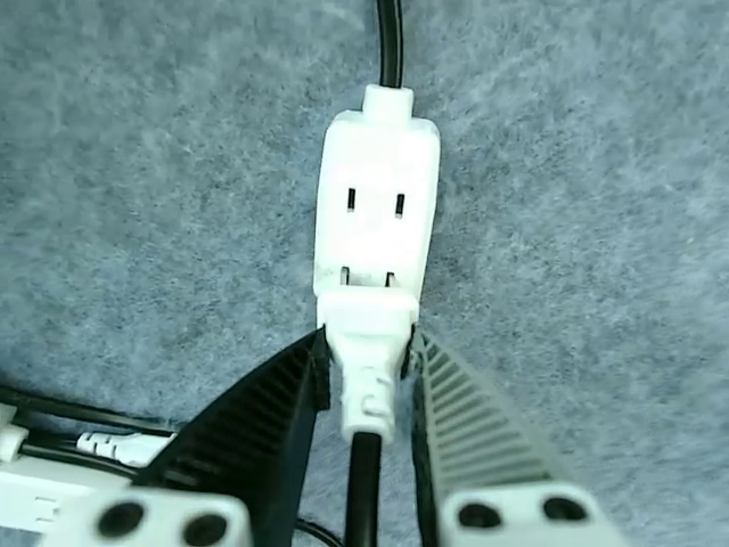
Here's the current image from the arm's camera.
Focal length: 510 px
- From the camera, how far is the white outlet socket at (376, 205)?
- About 12.8cm
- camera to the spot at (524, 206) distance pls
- About 15.0cm
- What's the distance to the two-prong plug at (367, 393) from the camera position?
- About 11.9cm
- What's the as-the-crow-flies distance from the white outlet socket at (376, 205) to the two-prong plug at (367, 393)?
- About 4.6cm
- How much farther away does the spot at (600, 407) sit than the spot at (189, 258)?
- About 2.6cm
